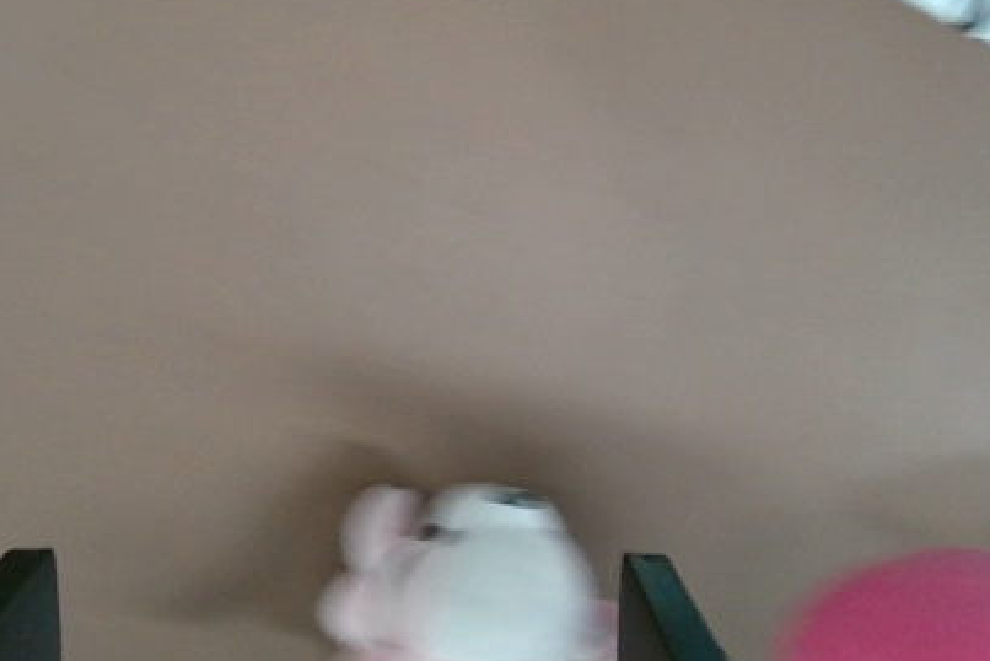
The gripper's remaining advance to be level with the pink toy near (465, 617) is 26 centimetres.
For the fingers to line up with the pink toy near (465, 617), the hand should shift 4 centimetres right.
